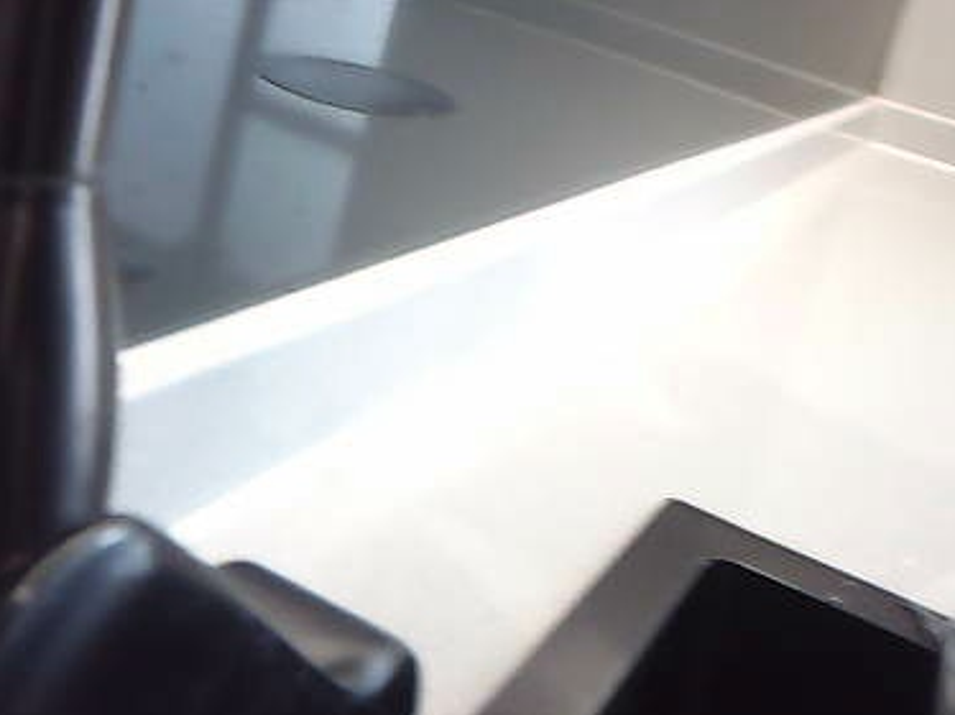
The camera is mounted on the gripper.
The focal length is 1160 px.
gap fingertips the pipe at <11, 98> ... 0.107 metres
